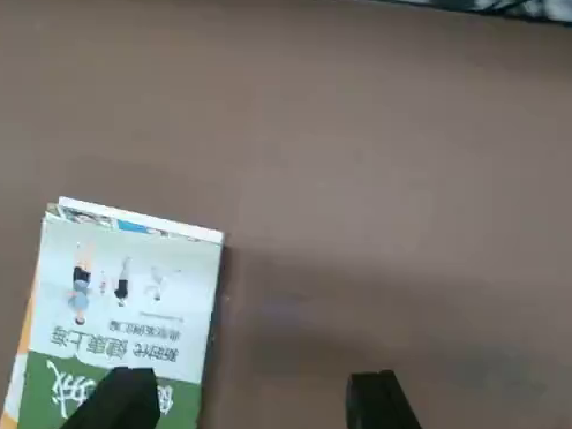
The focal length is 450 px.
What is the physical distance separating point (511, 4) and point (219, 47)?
26.7 cm

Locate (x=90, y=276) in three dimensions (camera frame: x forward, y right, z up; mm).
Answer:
(414, -184, -58)

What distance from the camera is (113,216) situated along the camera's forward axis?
1.369ft

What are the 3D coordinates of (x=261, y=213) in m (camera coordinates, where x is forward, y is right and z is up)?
(0.430, -0.024, 0.000)

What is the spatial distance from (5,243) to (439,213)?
0.437 m

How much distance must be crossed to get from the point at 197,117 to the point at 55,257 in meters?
0.191

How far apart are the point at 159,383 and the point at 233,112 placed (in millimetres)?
265

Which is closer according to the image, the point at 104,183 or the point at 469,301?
the point at 469,301

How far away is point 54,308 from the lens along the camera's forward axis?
41.7 cm

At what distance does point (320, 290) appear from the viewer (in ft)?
1.380

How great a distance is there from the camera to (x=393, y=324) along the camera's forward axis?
41.2 cm

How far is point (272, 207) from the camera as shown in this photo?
16.88 inches

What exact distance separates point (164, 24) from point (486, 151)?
33.1 centimetres

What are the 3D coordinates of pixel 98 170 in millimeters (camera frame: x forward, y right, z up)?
(450, -189, 44)

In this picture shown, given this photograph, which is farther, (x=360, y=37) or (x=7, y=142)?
(x=7, y=142)

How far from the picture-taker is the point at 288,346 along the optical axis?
0.422 meters

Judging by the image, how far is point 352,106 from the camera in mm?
424

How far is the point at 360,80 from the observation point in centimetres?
42.4

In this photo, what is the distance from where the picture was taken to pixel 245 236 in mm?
431

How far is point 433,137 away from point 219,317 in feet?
0.865

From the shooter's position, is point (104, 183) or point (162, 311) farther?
point (104, 183)
